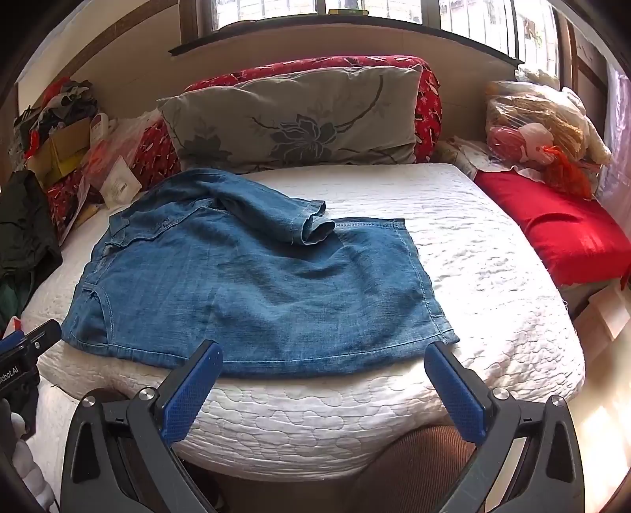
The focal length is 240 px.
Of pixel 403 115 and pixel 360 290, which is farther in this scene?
pixel 403 115

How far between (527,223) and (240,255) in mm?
597

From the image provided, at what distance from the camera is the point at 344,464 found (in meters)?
0.185

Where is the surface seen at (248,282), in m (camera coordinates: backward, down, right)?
(-0.276, 0.013, -0.086)

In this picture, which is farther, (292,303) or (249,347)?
(292,303)

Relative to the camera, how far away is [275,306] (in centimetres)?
25.5

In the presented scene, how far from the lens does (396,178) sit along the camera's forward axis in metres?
0.479

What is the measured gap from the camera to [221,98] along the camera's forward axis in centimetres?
41.6

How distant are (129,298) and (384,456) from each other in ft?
1.185

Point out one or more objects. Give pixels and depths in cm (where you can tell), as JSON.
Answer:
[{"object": "pants", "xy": [256, 285], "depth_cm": 27.2}, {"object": "red cushion", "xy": [553, 225]}, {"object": "grey flowered pillow", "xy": [292, 118], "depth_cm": 46.2}]

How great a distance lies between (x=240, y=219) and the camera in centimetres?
33.6

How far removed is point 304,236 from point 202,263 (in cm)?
13.9

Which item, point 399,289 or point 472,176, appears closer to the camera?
point 399,289

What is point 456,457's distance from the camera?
0.455 ft

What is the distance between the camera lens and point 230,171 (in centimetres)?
55.8

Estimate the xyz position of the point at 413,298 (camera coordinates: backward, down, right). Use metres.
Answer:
(-0.244, 0.029, 0.097)

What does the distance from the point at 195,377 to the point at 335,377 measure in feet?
0.495

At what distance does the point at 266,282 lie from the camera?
10.59 inches
